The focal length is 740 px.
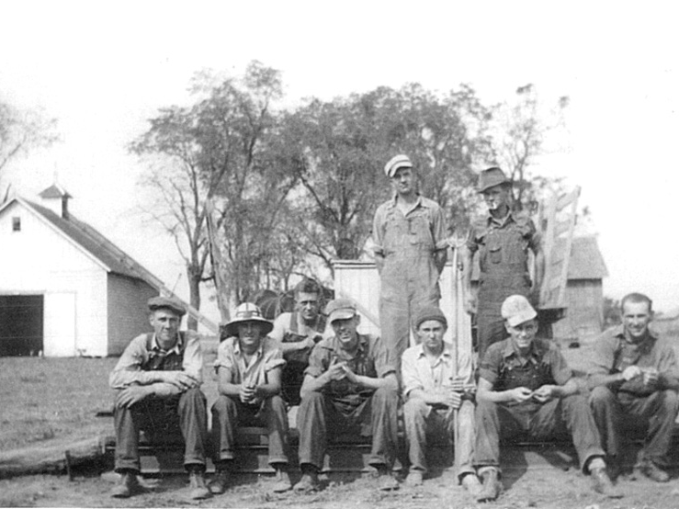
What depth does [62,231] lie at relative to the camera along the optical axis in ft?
23.9

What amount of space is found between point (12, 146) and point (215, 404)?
3235mm

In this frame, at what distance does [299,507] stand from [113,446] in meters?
1.37

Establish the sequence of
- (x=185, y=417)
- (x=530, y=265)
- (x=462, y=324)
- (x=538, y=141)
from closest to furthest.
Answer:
1. (x=185, y=417)
2. (x=530, y=265)
3. (x=462, y=324)
4. (x=538, y=141)

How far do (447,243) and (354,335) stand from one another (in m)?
1.03

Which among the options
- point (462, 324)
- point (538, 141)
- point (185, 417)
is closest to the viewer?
point (185, 417)

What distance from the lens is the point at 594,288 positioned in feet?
25.3

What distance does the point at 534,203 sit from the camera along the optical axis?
30.2 ft

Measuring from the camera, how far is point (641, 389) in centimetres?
447

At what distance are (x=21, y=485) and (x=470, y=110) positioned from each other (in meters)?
5.39

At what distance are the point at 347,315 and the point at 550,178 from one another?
448 cm

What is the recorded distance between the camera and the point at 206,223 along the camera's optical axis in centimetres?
782

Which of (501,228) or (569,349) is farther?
(569,349)

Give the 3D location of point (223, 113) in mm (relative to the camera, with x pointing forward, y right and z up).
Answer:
(7725, -1202, 1465)

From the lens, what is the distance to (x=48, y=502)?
4.56 m

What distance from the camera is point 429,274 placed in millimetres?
5167

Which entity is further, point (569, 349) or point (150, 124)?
point (569, 349)

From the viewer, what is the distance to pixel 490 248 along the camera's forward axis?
16.8ft

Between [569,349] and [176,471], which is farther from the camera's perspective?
[569,349]

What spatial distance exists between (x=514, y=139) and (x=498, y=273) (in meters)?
3.82

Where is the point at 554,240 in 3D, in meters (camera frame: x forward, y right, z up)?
(6.93, 2.00, 0.13)

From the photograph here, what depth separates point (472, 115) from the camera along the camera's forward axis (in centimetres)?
798

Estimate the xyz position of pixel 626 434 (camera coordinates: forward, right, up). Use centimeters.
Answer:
(450, 173, -108)
